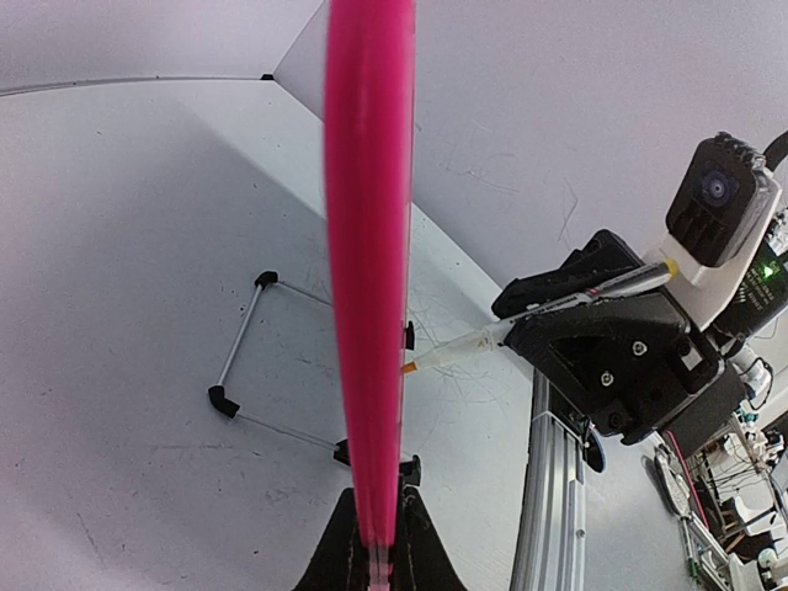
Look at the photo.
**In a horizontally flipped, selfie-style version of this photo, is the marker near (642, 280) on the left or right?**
left

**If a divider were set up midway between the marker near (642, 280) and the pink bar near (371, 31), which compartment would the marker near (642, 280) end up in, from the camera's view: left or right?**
right

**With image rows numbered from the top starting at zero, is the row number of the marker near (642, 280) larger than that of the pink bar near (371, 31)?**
yes

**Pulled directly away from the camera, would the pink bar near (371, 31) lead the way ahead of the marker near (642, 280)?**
no

